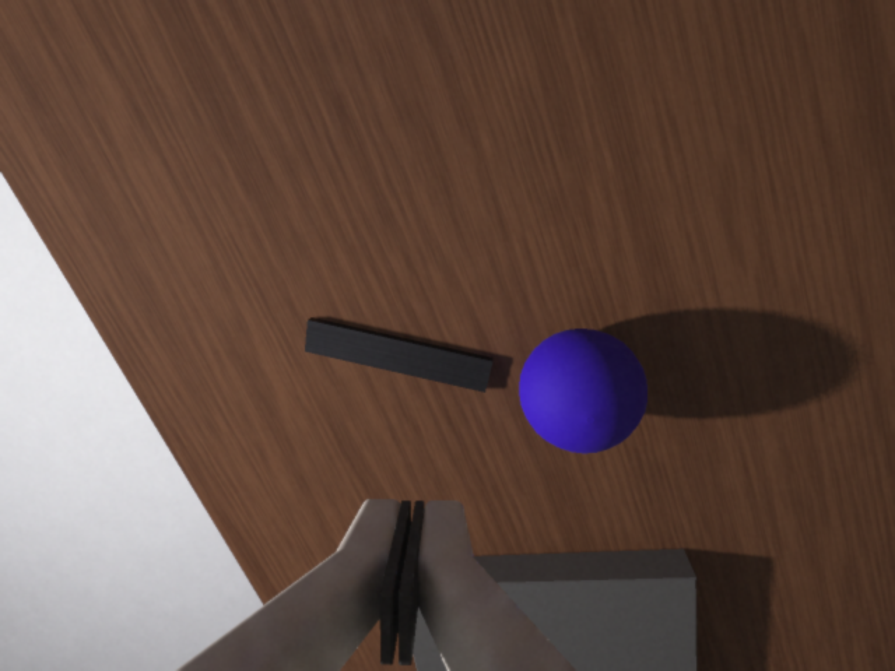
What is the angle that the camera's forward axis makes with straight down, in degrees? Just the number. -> 20
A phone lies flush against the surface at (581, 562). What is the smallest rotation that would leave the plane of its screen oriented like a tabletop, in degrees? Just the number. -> 90
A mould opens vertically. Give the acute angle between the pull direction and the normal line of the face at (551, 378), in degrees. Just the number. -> 48
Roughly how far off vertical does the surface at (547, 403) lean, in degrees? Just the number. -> 52
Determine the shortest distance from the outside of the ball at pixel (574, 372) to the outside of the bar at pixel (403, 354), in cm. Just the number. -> 1.9
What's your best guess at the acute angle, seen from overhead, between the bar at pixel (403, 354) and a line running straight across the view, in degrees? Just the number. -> 11
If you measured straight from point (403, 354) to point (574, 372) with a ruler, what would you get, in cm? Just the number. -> 9.1
